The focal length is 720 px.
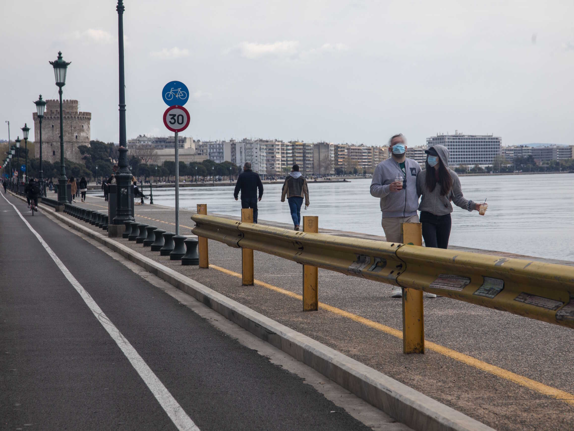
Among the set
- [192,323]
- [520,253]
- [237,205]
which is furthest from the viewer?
[237,205]

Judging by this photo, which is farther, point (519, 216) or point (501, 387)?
point (519, 216)

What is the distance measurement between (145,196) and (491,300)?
3998 cm

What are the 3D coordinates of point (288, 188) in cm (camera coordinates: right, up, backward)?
(4, 67, -1838)

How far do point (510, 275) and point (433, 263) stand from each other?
0.84 metres

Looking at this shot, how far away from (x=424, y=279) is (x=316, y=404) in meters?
1.15

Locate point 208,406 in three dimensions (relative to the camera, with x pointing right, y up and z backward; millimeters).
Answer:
(-497, -1208, -4595)

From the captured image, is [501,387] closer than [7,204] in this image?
Yes

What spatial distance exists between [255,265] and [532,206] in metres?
28.5

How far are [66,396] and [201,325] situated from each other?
2446 mm

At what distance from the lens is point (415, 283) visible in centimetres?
511

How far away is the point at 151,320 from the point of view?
7464 mm

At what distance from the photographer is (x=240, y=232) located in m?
8.85

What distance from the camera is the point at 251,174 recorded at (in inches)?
675

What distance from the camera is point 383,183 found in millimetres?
8030

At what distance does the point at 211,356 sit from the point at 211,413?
1.45m

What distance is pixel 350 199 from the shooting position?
172ft

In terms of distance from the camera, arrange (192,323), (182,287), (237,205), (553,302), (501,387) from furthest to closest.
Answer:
(237,205)
(182,287)
(192,323)
(501,387)
(553,302)

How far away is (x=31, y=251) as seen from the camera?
1522cm

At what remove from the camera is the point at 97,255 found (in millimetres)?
14375

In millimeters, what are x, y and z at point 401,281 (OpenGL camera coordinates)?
(832, -481, -5279)

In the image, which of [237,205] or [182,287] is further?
[237,205]

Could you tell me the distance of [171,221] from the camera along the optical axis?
23711 millimetres
